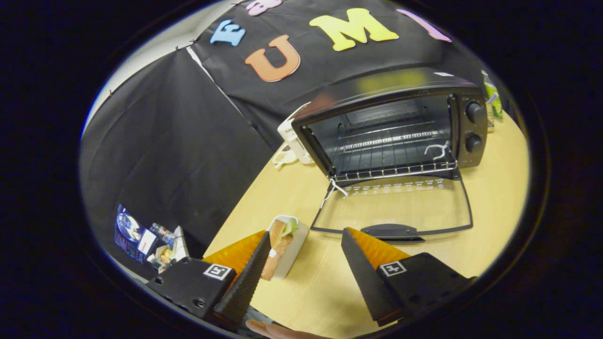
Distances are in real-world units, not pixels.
Measure the spot at 303,212 to the spot at 258,118, straight line. Reply in plain English. Answer: Straight line: 797 millimetres.
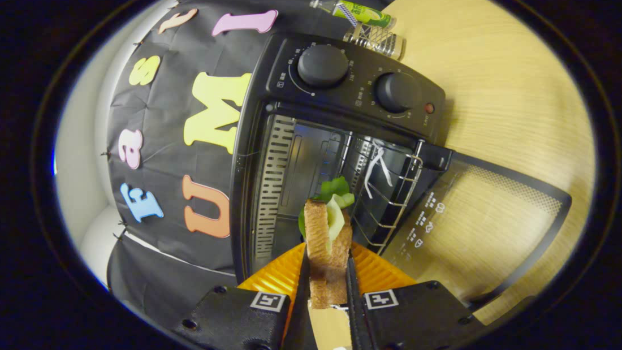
Measure the spot at 225,159 to the spot at 311,134, straight line. Reply in plain English. Answer: Straight line: 500 millimetres.
